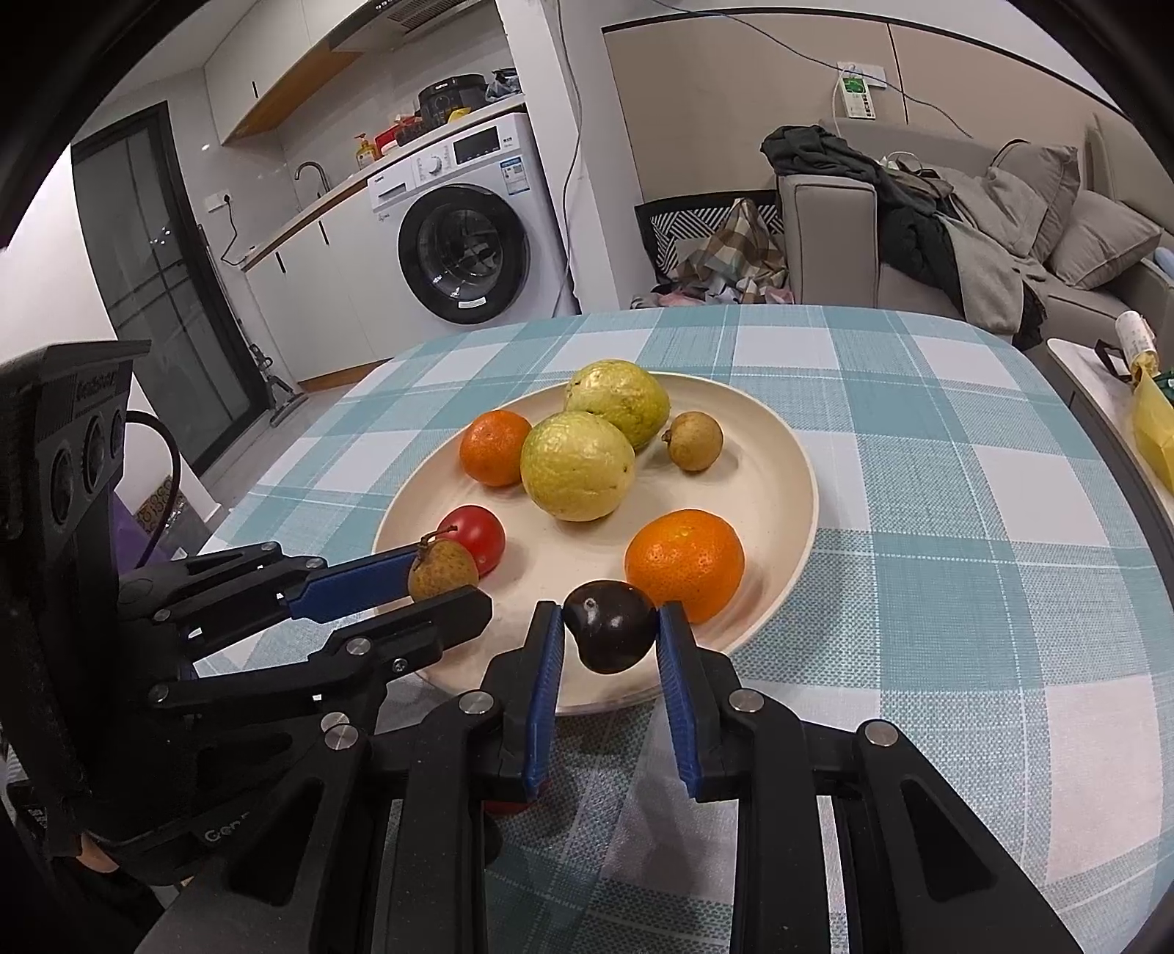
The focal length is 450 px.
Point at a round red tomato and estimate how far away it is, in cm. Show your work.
Location: (478, 531)
Edges: (453, 510), (500, 559)
Apparent size = √((500 − 453)² + (559 − 510)²) = 68 px
Real size ≈ 3.1 cm
Depth = focal length × real size / apparent size = 450 × 3.1 / 68 = 20.5 cm
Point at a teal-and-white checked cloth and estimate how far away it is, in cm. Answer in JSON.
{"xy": [980, 597], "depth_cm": 13.6}
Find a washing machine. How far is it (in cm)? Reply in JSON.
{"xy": [462, 210], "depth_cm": 120.6}
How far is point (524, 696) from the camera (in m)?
0.082
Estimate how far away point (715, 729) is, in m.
0.074
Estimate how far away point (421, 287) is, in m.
1.348
